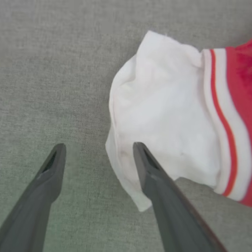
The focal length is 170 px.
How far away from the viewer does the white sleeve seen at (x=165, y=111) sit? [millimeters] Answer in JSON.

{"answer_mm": 122}

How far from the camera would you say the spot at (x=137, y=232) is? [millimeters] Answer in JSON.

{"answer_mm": 124}

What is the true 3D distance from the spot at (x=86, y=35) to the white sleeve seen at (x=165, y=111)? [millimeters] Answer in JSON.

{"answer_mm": 92}

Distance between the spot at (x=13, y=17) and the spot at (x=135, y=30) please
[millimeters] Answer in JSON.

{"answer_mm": 109}

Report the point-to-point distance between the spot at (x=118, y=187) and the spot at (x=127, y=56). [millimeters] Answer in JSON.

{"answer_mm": 103}

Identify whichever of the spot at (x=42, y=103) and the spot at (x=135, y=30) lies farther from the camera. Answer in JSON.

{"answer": "spot at (x=135, y=30)"}

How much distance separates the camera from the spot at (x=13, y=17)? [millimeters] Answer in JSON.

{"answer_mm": 134}

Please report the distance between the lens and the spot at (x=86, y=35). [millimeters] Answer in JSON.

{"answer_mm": 141}

